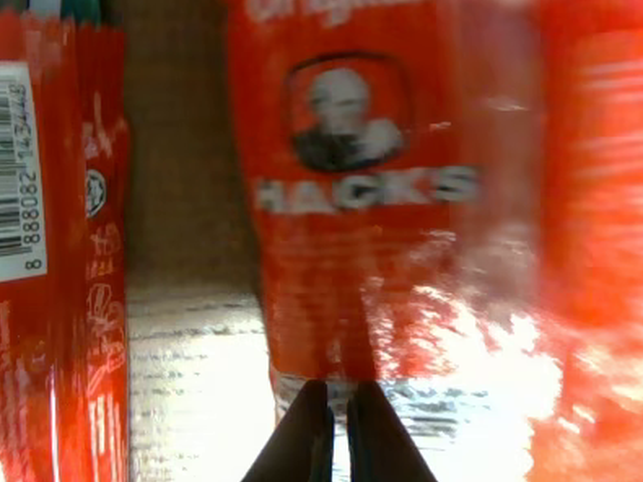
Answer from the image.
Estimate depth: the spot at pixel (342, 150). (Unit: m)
0.082m
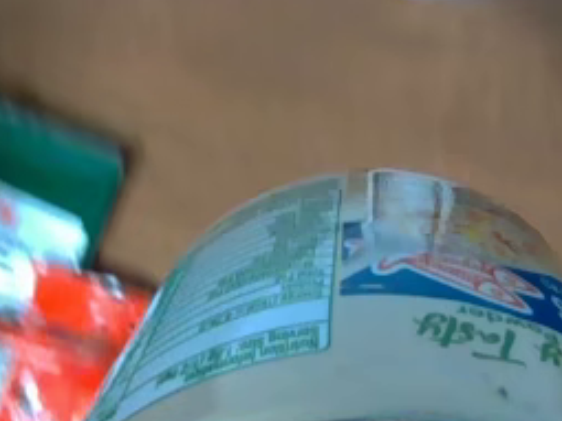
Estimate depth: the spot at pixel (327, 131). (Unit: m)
0.365m
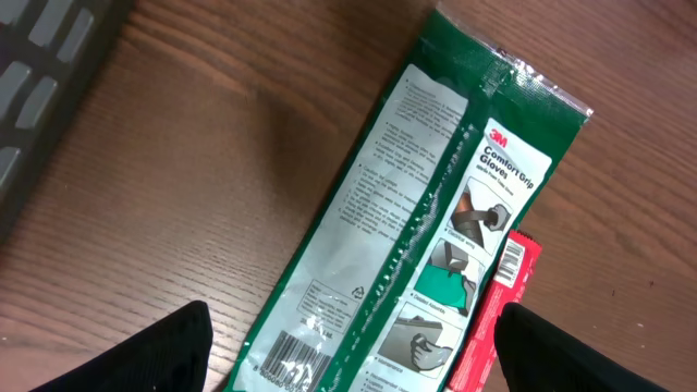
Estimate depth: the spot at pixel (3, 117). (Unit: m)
0.147m
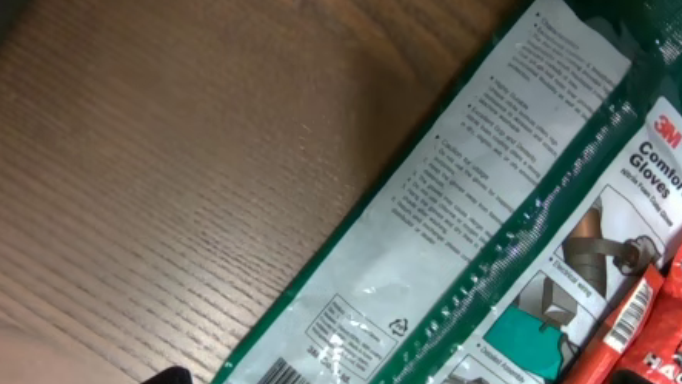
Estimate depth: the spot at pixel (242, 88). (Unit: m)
0.224m
